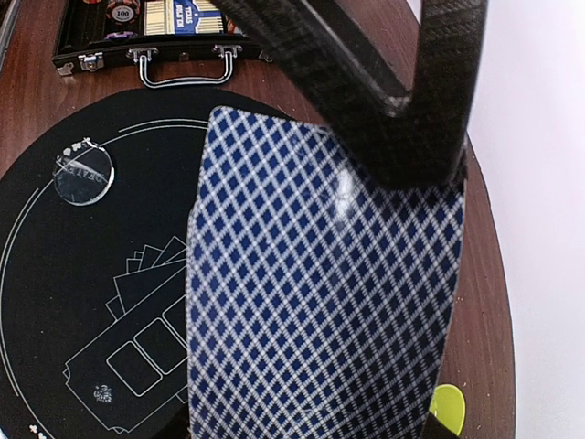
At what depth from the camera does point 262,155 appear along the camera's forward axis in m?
0.06

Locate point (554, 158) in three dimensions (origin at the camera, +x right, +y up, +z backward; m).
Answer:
(0.407, 0.092, -0.366)

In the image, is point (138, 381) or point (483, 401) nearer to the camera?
point (138, 381)

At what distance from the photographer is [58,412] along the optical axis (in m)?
0.19

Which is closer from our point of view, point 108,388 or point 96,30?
point 108,388

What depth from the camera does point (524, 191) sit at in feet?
1.39

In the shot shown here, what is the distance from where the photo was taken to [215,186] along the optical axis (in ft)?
0.20

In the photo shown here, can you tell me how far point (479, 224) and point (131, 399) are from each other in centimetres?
53.3

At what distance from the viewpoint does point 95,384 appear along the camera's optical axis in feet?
0.69

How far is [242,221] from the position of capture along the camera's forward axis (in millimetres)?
60

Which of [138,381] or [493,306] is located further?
[493,306]

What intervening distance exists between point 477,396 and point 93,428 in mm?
527

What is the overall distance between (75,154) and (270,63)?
9.80 inches

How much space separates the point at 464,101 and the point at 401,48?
1.761ft

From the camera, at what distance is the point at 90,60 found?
23.9cm

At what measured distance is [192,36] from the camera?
28.1cm

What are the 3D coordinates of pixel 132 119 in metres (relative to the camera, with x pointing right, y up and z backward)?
(-0.166, 0.099, -0.273)
